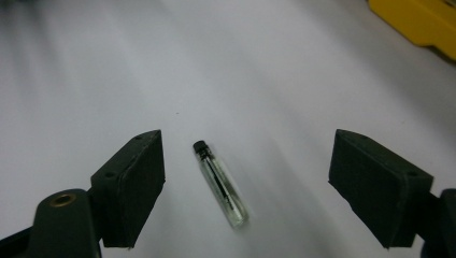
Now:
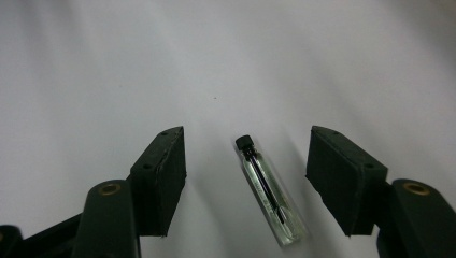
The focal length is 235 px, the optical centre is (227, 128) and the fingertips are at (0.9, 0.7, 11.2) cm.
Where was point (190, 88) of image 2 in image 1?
[155, 106]
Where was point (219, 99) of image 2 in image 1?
[181, 114]
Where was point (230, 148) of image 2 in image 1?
[190, 152]
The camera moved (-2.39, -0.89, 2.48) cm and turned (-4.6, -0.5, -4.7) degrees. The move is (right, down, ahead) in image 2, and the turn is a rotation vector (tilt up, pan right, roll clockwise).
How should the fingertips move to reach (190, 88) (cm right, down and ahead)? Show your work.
In image 1: (155, 106)
Lens distortion: small
Without the rotation = (155, 106) rotated by (4.6, 0.5, 4.7) degrees = (159, 81)
Parallax in x = 159 - 190 = -31 px
Pixels from centre = 159 - 227 = -68 px
Depth = (focal length * move right - pixels from centre * move ahead) / parallax = (235 * (-2.39) - (-68) * 2.48) / (-31) = (-561.65 - (-168.64)) / (-31) = -393.01 / (-31) = 12.7 cm
Right of the camera = (x - centre x) * depth / focal length = (190 - 227) * 12.7 / 235 = -2.0 cm
Down from the camera = (y - centre y) * depth / focal length = (88 - 128) * 12.7 / 235 = -2.2 cm
From the fingertips = (right, down, depth) - fingertips = (-2.0, -2.2, 12.7) - (0.9, 0.7, 11.2) = (-2.9, -2.9, 1.5) cm
Between the fingers? no
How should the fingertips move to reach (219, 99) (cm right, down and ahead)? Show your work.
In image 1: (181, 114)
Lens distortion: small
Without the rotation = (181, 114) rotated by (4.6, 0.5, 4.7) degrees = (185, 91)
Parallax in x = 185 - 219 = -34 px
Pixels from centre = 185 - 227 = -42 px
Depth = (focal length * move right - pixels from centre * move ahead) / parallax = (235 * (-2.39) - (-42) * 2.48) / (-34) = (-561.65 - (-104.16)) / (-34) = -457.49 / (-34) = 13.5 cm
Right of the camera = (x - centre x) * depth / focal length = (219 - 227) * 13.5 / 235 = -0.5 cm
Down from the camera = (y - centre y) * depth / focal length = (99 - 128) * 13.5 / 235 = -1.7 cm
From the fingertips = (right, down, depth) - fingertips = (-0.5, -1.7, 13.5) - (0.9, 0.7, 11.2) = (-1.4, -2.4, 2.3) cm
Between the fingers? no
